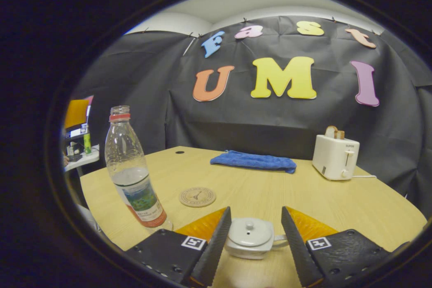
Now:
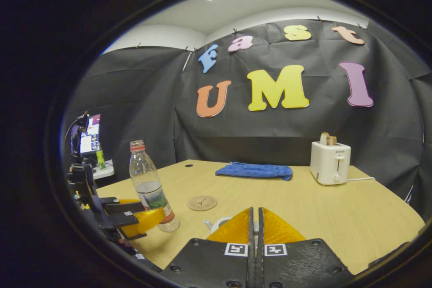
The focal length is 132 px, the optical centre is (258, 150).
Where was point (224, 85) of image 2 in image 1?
[226, 70]
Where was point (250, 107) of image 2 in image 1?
[253, 94]
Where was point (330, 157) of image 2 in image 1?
[340, 151]
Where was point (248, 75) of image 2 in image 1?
[254, 62]
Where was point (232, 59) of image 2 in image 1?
[238, 46]
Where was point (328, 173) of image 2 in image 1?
[336, 168]
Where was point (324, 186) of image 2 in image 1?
[330, 181]
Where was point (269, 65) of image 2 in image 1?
[278, 54]
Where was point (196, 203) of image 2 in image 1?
[190, 197]
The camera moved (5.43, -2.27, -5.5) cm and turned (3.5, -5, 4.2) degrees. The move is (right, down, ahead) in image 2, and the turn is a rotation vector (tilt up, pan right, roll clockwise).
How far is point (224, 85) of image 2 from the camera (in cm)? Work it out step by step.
Same point in image 1: (226, 70)
Lens distortion: too large to triangulate
Estimated depth ≈ 83.3 cm
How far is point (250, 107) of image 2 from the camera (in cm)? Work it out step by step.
Same point in image 1: (253, 94)
Lens distortion: too large to triangulate
Estimated depth ≈ 76.3 cm
